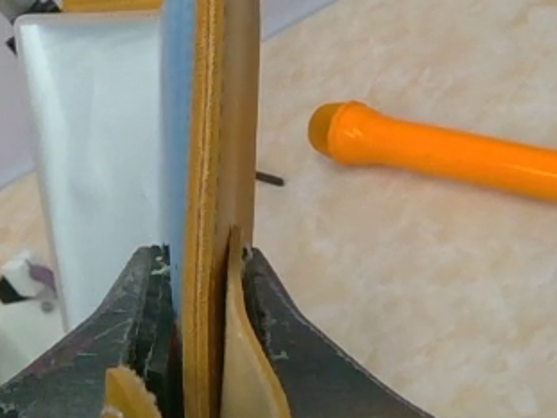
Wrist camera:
[request] The spot at pixel 475,45 — depth?
Options: 37.2 in | 24.9 in | 16.7 in
[reply] 24.9 in
[request] Which of the spot at pixel 224,370 and the spot at pixel 47,18 is at the greater distance from the camera?
Options: the spot at pixel 224,370 | the spot at pixel 47,18
[reply] the spot at pixel 47,18
[request] What's the depth to the spot at pixel 475,36?
Options: 109.0 in | 52.3 in | 25.1 in
[reply] 25.1 in
[request] Compute the depth of the spot at pixel 42,381 in camera coordinates.
Options: 5.7 in | 3.3 in | 9.7 in | 16.6 in
[reply] 3.3 in
[request] Depth reading at the spot at pixel 45,329?
Options: 14.4 in | 28.5 in
[reply] 14.4 in
